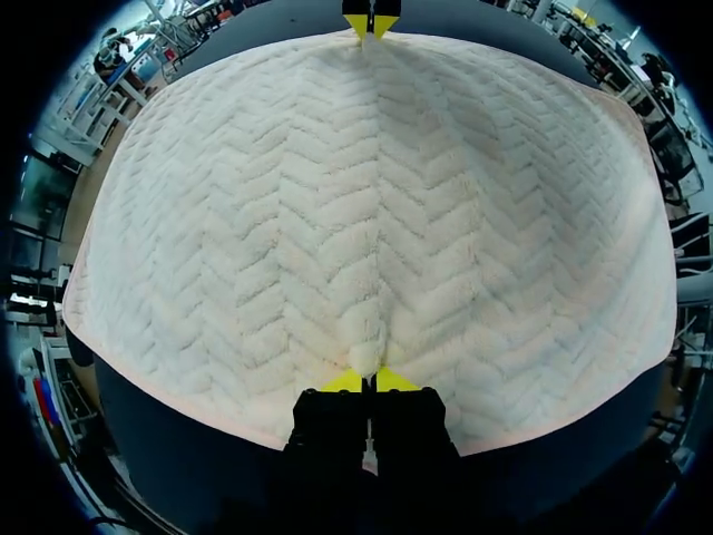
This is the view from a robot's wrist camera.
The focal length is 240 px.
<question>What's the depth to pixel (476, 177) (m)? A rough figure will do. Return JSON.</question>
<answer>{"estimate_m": 0.11}</answer>
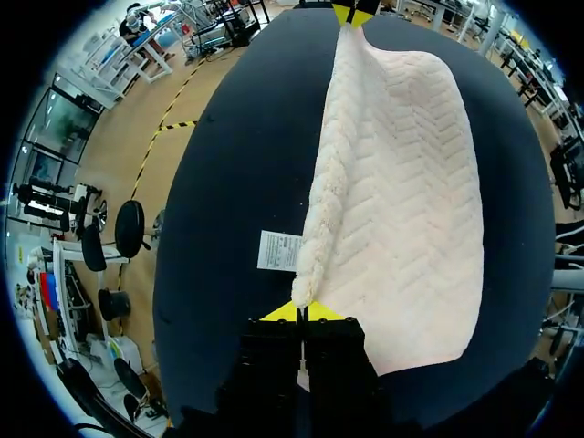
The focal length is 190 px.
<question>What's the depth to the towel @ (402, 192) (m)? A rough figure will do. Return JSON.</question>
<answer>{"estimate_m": 0.16}</answer>
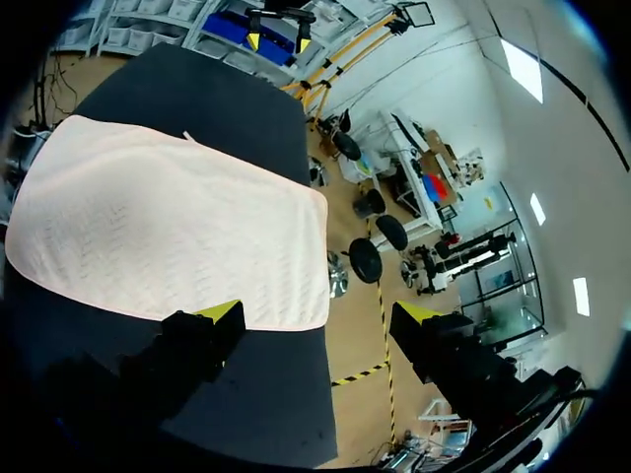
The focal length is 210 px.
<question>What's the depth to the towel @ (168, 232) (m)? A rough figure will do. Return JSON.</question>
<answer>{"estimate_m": 0.27}</answer>
